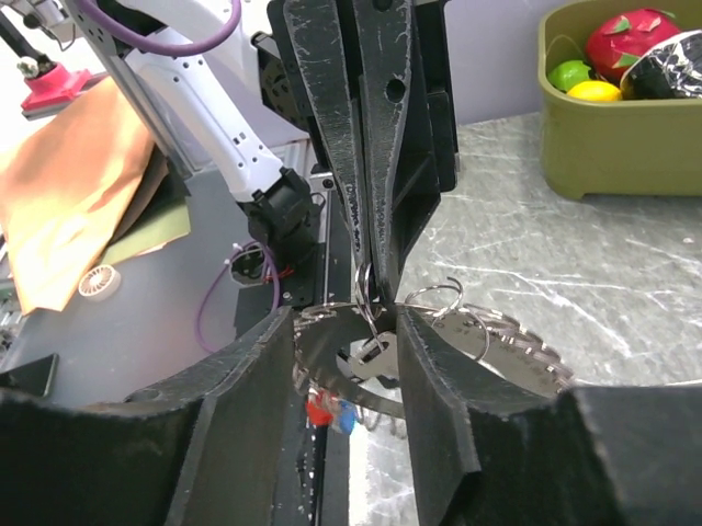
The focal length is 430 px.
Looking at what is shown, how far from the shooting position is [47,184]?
2.678ft

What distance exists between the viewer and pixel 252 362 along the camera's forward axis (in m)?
0.093

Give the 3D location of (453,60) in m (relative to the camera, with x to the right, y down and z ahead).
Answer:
(0.160, -0.338, 0.725)

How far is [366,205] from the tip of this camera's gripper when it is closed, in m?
0.044

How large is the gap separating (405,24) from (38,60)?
139.2cm

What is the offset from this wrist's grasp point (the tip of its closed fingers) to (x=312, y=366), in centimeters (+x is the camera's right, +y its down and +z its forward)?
(-1.4, 2.4, 2.6)

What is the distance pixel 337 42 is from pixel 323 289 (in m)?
0.461

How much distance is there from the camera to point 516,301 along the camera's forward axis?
531mm

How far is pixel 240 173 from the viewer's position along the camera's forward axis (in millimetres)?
504

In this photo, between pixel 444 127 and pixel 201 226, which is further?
pixel 201 226

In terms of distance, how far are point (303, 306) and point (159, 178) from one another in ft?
1.372

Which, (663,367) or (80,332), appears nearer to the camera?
(663,367)

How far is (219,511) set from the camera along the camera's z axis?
2.97 inches

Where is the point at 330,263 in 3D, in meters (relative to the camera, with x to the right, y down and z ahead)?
(-0.042, 0.004, 0.636)

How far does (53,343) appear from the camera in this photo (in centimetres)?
64.9

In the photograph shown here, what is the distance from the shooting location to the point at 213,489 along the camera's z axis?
2.71 inches

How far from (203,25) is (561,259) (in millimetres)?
479

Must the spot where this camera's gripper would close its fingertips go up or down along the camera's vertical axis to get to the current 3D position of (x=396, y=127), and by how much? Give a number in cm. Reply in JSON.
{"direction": "up", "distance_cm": 7.0}

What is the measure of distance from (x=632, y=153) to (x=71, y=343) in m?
0.813

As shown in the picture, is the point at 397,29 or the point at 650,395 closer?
the point at 650,395

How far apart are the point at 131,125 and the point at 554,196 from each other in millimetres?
799

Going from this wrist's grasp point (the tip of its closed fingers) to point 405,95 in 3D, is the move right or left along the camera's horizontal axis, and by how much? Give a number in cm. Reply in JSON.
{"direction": "right", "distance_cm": 2.3}

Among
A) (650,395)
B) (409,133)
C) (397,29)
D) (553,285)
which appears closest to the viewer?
(650,395)

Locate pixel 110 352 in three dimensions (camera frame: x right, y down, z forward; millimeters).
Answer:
(-357, 131, 613)

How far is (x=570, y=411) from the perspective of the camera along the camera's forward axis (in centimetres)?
3.3

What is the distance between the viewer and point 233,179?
1.691ft

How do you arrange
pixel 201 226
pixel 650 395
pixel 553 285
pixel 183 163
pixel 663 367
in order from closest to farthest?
pixel 650 395
pixel 663 367
pixel 553 285
pixel 201 226
pixel 183 163
